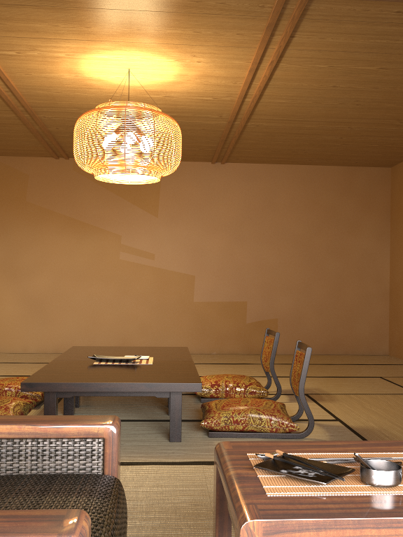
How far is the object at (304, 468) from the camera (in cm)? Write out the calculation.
Opposite edges: (262, 461), (344, 479)
Real size ≈ 18.1 cm
Size in pixels = √((344 − 262)² + (479 − 461)²) = 84 px
Focal length ≈ 620 px
Distance from the camera = focal length × real size ÷ size in pixels = 620 × 18.1 ÷ 84 = 133.6 cm
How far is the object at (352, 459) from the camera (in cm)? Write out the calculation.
Opposite edges: (310, 459), (392, 459)
Real size ≈ 19.2 cm
Size in pixels = 392 − 310 = 82 px
Distance from the camera = focal length × real size ÷ size in pixels = 620 × 19.2 ÷ 82 = 145.2 cm
